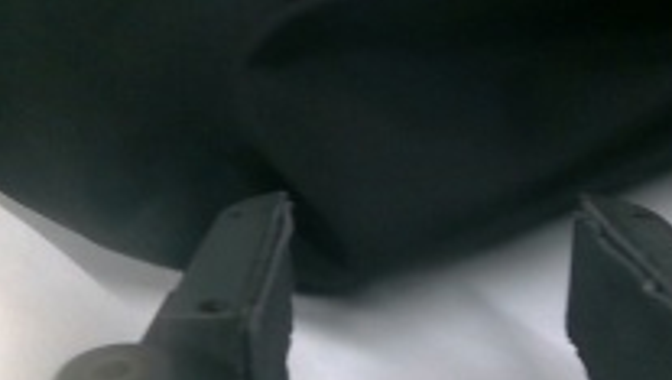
point (277, 261) camera range (centimetres)	9
range to point (76, 24) (centimetres)	18
point (621, 102) z distance from camera (centimetres)	14
deeper of point (40, 102) and point (251, 277)	point (40, 102)
distance camera to point (358, 121) (centimetres)	14
measured depth of point (37, 199) (centimetres)	15
